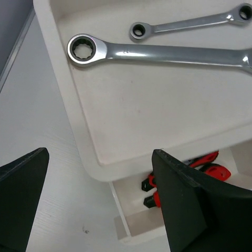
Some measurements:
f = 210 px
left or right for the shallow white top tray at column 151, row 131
right

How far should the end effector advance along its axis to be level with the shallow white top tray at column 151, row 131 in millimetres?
roughly 54 mm

